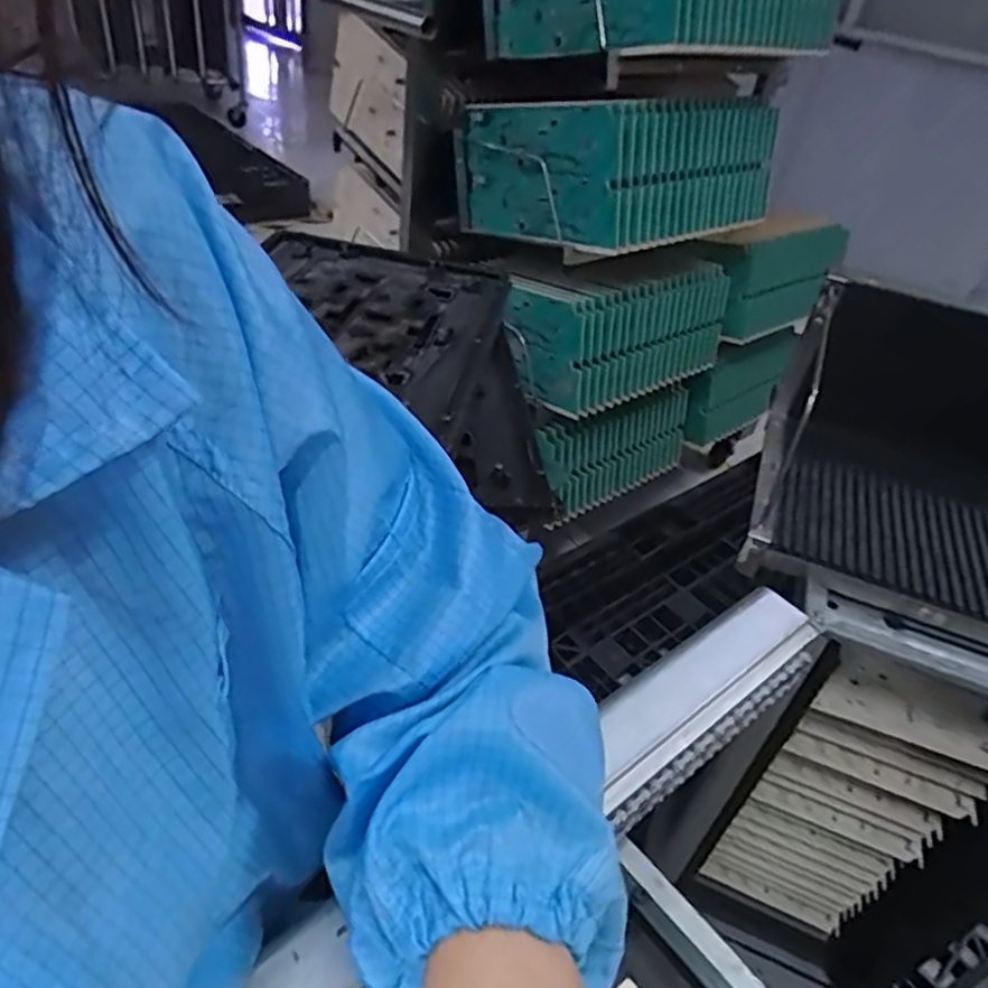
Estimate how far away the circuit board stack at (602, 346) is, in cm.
115.1
